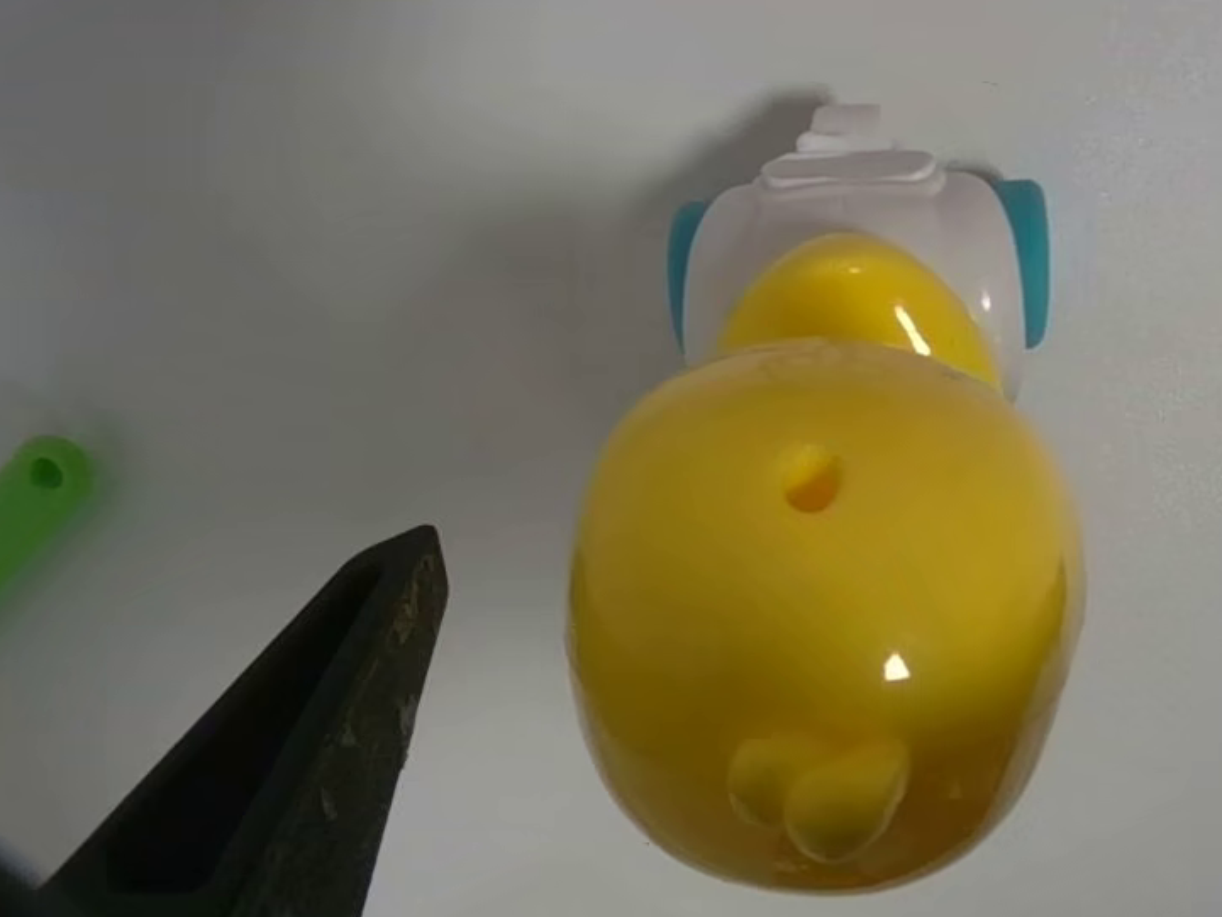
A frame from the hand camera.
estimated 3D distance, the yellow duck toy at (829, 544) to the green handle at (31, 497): 8 in.
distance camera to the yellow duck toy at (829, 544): 3 in.
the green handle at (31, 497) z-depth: 8 in.
